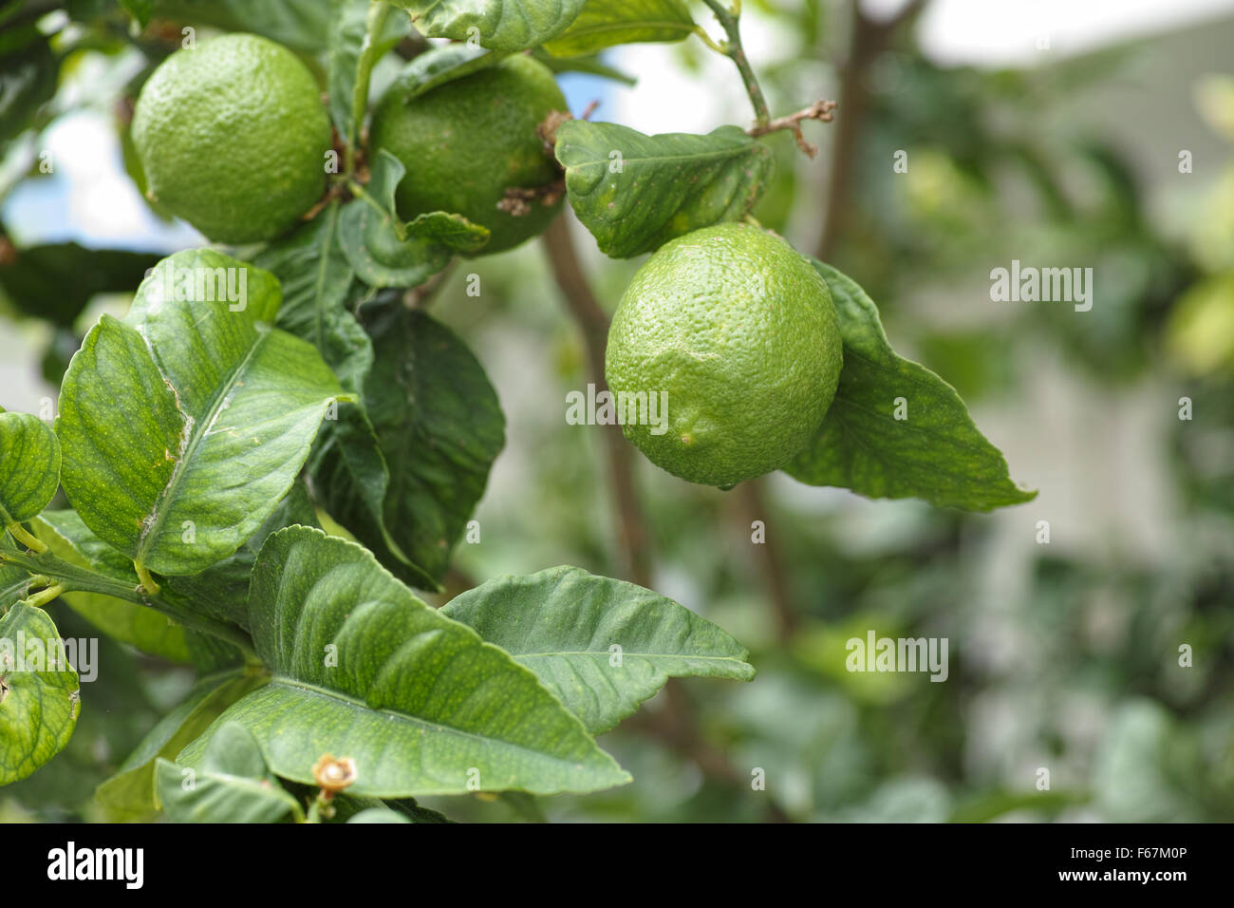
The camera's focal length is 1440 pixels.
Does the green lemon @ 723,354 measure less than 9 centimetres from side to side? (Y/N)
Y

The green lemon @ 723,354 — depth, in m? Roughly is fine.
approximately 0.34 metres

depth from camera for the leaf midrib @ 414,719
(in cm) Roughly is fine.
approximately 32 centimetres

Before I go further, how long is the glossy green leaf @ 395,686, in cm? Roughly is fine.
approximately 9 centimetres

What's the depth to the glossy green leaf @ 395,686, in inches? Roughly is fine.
approximately 13 inches

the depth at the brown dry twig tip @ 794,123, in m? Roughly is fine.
approximately 0.38 metres

